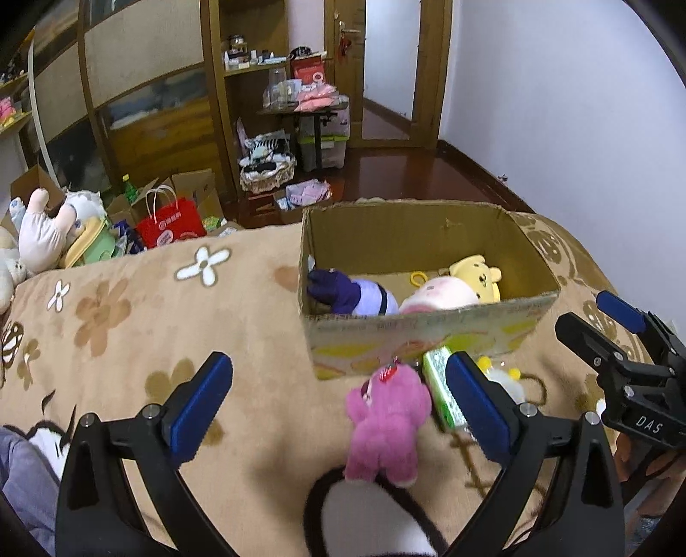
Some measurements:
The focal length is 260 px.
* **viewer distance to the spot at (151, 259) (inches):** 15
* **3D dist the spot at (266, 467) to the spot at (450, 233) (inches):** 13
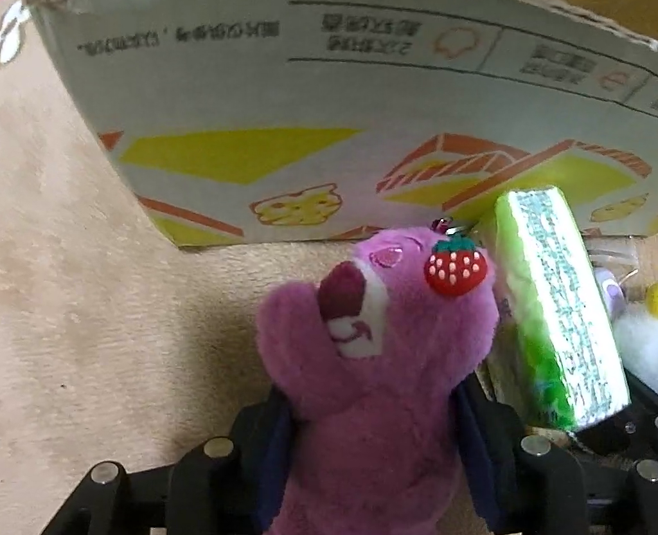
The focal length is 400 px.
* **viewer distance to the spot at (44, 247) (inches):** 5
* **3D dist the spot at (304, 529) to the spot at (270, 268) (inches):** 4
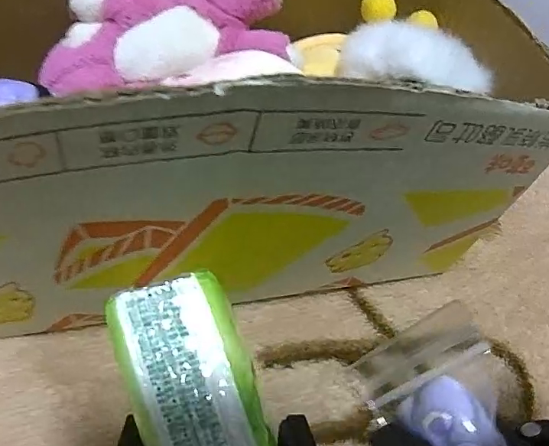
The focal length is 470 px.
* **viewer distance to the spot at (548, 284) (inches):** 9
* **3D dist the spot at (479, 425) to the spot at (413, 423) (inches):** 1
